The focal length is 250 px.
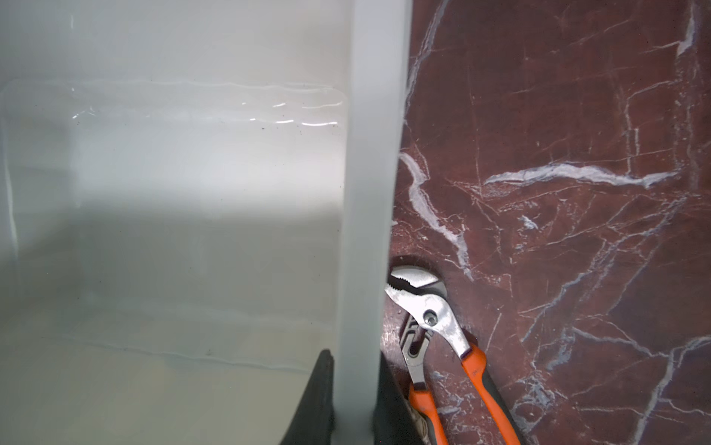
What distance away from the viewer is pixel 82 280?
0.699ft

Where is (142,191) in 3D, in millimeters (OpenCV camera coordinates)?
(-178, -24, 205)

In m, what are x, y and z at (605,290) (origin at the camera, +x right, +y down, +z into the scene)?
(0.196, 0.049, 0.203)

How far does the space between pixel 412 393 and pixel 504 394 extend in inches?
3.20

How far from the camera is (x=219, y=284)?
0.21m

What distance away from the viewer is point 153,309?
21.3cm

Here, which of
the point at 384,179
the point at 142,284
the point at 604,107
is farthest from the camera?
the point at 142,284

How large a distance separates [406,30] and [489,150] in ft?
0.54

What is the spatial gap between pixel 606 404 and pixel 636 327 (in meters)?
0.07

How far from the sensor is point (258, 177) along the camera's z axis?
200 mm

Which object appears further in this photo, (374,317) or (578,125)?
(578,125)

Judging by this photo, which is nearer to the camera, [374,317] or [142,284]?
[374,317]

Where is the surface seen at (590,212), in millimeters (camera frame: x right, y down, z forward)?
(179, -7, 196)

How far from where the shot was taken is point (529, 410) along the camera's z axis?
222mm

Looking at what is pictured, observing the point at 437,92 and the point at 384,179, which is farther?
the point at 437,92

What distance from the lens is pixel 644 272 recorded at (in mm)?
199

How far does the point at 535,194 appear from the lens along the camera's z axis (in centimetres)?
19.7

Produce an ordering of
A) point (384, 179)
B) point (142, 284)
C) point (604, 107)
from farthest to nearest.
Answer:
point (142, 284) → point (604, 107) → point (384, 179)

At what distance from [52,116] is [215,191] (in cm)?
14.1

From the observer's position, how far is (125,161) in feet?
0.66

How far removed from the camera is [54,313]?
0.20m

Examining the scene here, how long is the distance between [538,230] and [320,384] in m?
0.20

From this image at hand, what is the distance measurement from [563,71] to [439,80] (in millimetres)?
87
